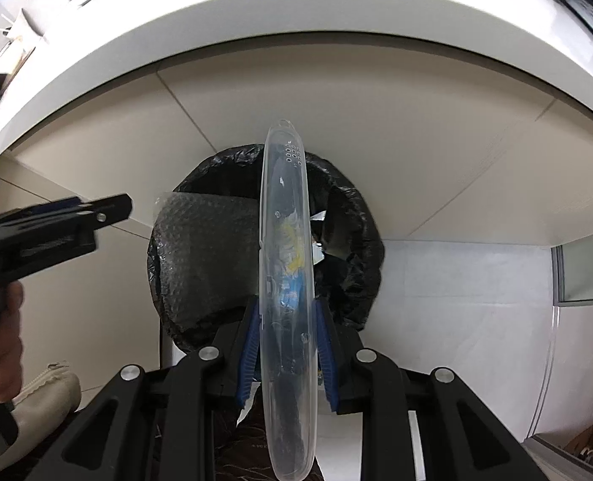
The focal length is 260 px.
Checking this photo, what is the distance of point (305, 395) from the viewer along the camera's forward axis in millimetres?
115

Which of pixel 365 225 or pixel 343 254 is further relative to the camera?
pixel 343 254

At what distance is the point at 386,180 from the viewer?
375 millimetres

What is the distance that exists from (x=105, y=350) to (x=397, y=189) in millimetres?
832

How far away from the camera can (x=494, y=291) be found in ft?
2.605

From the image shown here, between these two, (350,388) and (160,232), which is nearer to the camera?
(350,388)

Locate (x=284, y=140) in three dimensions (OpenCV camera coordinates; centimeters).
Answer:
(-0.7, -6.2, 15.3)

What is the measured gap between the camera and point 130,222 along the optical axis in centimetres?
67.5

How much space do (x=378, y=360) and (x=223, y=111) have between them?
265 mm

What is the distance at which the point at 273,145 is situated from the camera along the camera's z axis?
152 millimetres

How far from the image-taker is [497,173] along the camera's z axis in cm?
29.4

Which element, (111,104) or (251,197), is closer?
(111,104)

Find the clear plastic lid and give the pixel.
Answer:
[284, 287]

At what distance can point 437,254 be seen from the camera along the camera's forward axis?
854 mm

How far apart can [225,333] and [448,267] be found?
0.957 m

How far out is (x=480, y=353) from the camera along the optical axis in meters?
0.757

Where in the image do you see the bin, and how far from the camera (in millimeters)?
(351, 237), 301 millimeters

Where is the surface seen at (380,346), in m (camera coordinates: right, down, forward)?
(0.295, 0.370, 0.824)

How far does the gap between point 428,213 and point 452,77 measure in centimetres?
39.1
